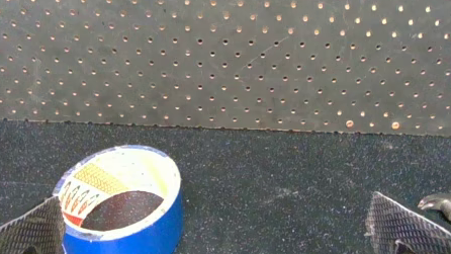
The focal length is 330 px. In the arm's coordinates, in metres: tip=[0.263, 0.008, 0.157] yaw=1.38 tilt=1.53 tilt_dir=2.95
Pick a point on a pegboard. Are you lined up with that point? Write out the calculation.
Pegboard: at (308, 21)
Going straight down, the gripper lands: below the picture
Error right in the picture ~ 0.084 m
Error up in the picture ~ 0.243 m
Picture right, in the arm's axes = (cos(yaw), sin(yaw)) = (cos(1.38), sin(1.38)) = (0.190, 0.982)
Picture up, in the arm's axes = (-sin(yaw), cos(yaw)) = (-0.982, 0.190)
Move = error right * picture right + error up * picture up = 0.084 * (0.190, 0.982) + 0.243 * (-0.982, 0.190) = (-0.223, 0.129) m
New position = tip + move = (0.263, 0.008) + (-0.223, 0.129) = (0.040, 0.137) m
Distance to move = sqrt((-0.223)**2 + 0.129**2) = 0.258 m
Lined up (within 0.02 m)? 0.258 >= 0.02, so no
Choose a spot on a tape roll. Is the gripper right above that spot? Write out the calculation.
Tape roll: at (126, 250)
Going straight down, the gripper lands: below the picture
Error right in the picture ~ -0.057 m
Error up in the picture ~ 0.061 m
Picture right, in the arm's axes = (cos(yaw), sin(yaw)) = (cos(1.38), sin(1.38)) = (0.190, 0.982)
Picture up, in the arm's axes = (-sin(yaw), cos(yaw)) = (-0.982, 0.190)
Move = error right * picture right + error up * picture up = -0.057 * (0.190, 0.982) + 0.061 * (-0.982, 0.190) = (-0.071, -0.044) m
New position = tip + move = (0.263, 0.008) + (-0.071, -0.044) = (0.192, -0.036) m
Distance to move = sqrt((-0.071)**2 + (-0.044)**2) = 0.084 m
Lined up (within 0.02 m)? 0.084 >= 0.02, so no
